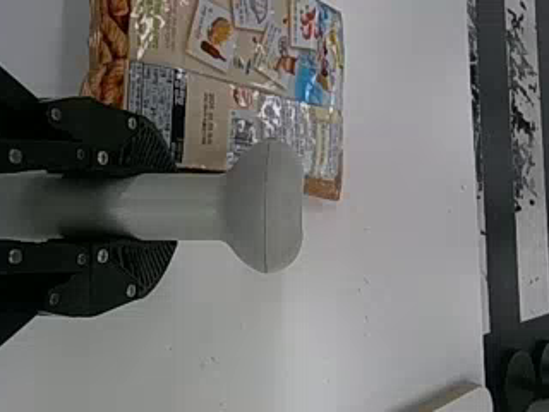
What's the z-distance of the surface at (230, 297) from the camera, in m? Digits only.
0.297
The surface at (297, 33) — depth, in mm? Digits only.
289
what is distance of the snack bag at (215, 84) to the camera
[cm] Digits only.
25.3
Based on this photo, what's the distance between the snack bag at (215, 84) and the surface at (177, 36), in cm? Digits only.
3.7
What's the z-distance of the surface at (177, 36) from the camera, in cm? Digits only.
23.9
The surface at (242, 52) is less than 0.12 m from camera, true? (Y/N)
N
